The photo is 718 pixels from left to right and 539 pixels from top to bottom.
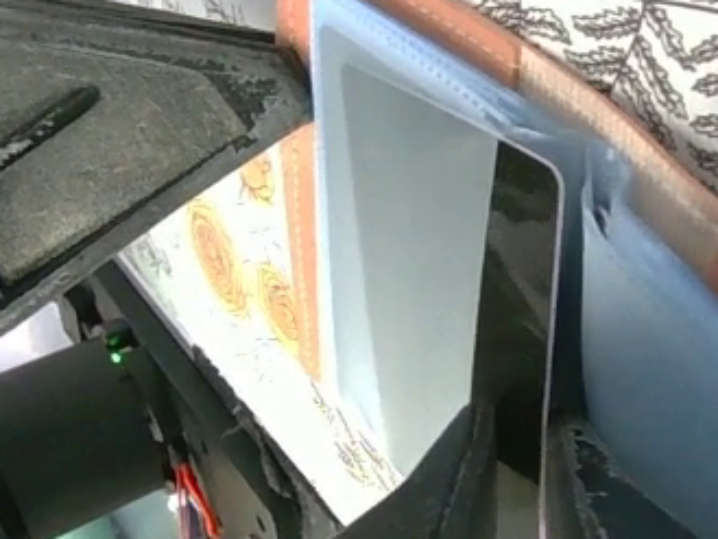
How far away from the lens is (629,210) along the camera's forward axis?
4.55 inches

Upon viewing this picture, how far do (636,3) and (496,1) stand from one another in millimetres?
27

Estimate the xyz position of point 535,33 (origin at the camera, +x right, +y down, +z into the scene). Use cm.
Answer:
(2.4, -3.2, 12.6)

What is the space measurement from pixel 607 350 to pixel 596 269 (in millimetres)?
12

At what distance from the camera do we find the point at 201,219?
278 millimetres

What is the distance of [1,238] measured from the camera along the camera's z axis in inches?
7.29

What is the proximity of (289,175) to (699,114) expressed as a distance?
118 millimetres

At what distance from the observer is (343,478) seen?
0.838 ft

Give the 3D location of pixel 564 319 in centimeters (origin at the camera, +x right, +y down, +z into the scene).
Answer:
(2.9, 0.7, 12.9)

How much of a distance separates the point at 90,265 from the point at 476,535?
101 mm

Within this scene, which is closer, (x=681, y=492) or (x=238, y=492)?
(x=681, y=492)

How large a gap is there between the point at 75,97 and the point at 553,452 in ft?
0.340

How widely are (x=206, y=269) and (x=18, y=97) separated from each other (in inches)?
4.88

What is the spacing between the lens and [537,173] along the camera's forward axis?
12.5 centimetres

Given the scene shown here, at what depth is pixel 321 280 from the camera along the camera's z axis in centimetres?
20.0

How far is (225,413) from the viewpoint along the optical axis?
0.323 meters

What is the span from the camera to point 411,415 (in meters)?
0.182

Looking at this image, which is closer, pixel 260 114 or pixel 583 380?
pixel 583 380

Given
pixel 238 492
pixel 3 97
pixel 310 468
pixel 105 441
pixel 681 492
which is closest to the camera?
pixel 681 492

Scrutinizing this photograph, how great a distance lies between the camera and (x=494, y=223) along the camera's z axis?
0.137 meters

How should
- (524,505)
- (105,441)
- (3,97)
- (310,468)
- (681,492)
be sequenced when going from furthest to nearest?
(105,441) > (310,468) > (3,97) > (524,505) > (681,492)

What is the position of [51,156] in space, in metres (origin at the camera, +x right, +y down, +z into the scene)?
(-0.053, -0.020, 0.178)

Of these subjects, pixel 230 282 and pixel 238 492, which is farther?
pixel 238 492
